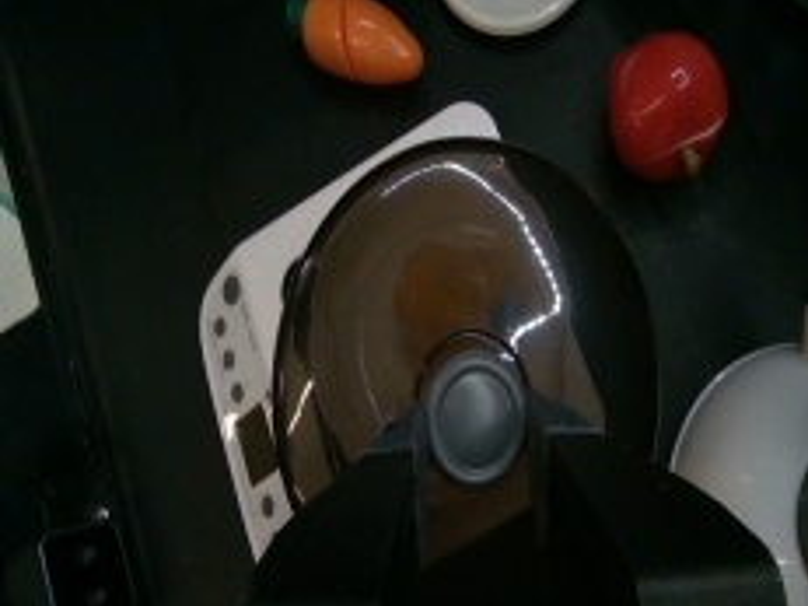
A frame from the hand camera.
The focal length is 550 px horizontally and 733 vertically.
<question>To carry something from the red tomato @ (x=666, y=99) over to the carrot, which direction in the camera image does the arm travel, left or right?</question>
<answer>left</answer>
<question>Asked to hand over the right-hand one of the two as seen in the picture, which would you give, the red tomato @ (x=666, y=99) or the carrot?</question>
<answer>the red tomato</answer>
